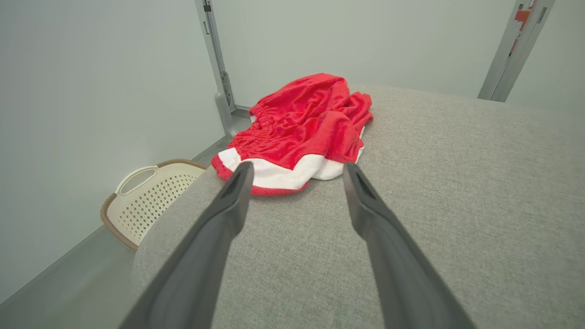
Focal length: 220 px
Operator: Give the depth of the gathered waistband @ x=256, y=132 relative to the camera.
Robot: 0.335 m
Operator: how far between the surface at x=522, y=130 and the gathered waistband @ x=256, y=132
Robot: 0.364 m
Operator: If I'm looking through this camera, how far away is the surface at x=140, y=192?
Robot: 0.596 m
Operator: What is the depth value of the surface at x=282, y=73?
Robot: 0.899 m
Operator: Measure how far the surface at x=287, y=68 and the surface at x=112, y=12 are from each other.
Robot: 0.559 m
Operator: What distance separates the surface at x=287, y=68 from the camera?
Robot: 0.878 m
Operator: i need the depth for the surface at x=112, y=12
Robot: 0.453 m
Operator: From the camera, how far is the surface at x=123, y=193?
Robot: 0.558 m
